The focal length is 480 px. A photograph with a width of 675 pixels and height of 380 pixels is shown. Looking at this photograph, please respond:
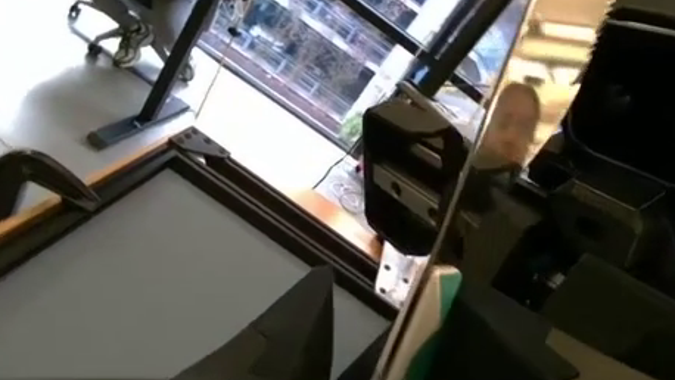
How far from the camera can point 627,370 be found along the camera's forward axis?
6.1 cm

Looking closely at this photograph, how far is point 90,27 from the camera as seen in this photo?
8.314ft

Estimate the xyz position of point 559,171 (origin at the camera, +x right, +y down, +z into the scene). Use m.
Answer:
(0.066, -0.005, 0.142)

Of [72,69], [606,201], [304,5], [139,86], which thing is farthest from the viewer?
[304,5]

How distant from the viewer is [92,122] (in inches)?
76.79

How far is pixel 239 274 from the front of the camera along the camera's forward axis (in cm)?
47.2

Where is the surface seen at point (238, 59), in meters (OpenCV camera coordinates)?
(-0.640, -0.840, 3.093)

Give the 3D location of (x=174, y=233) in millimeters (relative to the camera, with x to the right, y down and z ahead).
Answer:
(-158, 42, 463)

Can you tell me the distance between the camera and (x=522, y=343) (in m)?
0.068

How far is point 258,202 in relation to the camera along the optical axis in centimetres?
57.4

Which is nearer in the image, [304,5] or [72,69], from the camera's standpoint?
[72,69]

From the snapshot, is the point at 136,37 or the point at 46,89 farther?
the point at 136,37

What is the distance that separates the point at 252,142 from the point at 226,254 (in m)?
2.146

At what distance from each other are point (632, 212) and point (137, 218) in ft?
1.378

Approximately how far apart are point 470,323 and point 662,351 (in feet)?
0.172

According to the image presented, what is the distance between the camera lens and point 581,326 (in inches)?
4.28

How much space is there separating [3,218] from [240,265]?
210 mm

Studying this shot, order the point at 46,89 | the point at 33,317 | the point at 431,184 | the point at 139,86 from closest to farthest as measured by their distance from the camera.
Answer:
the point at 431,184, the point at 33,317, the point at 46,89, the point at 139,86

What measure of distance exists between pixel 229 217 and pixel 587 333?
18.26 inches

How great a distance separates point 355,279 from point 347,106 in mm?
2618

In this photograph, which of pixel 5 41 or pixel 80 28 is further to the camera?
pixel 80 28

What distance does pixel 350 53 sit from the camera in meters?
2.976

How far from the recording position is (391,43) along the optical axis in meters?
2.907
